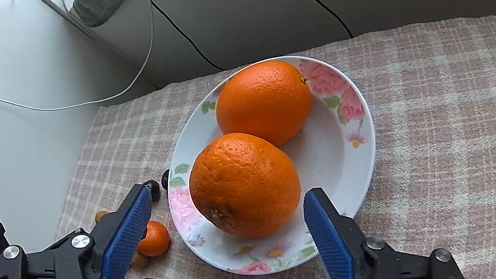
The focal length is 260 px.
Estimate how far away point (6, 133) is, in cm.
36.5
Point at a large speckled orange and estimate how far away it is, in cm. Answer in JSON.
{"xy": [245, 184], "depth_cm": 13.9}
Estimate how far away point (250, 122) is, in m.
0.177
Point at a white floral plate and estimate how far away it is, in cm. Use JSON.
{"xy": [331, 152], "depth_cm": 17.3}
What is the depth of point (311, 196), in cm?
10.5
